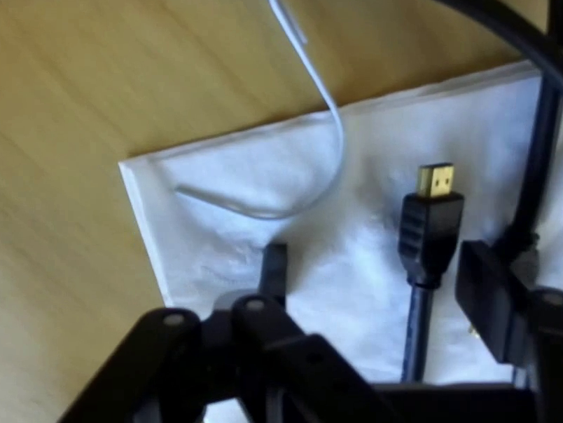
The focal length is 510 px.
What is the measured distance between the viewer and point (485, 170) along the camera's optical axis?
166mm

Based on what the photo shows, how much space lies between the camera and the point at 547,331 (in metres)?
0.10

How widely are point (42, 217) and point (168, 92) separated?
0.169ft

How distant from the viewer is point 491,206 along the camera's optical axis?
0.17 metres

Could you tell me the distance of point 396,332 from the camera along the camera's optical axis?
178mm

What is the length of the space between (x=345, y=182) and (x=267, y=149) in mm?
27

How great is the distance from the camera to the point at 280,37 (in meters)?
0.14

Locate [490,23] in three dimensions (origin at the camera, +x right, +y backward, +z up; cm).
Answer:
(5.7, -14.0, 5.1)

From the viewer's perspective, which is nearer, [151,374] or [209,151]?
[151,374]

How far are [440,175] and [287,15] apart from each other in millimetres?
64

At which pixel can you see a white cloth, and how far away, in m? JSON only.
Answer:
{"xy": [231, 155], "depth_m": 0.152}

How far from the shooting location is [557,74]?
0.14 meters

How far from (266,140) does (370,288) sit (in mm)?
61

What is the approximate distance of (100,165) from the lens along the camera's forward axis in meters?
0.15

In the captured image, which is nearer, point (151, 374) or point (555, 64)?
point (151, 374)

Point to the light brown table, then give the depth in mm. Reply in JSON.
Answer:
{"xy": [8, 198], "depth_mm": 146}

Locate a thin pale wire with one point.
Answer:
[323,85]

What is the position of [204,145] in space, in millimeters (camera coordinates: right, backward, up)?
(-23, -150, 19)

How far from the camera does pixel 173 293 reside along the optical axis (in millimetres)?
162

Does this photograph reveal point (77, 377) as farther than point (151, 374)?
Yes
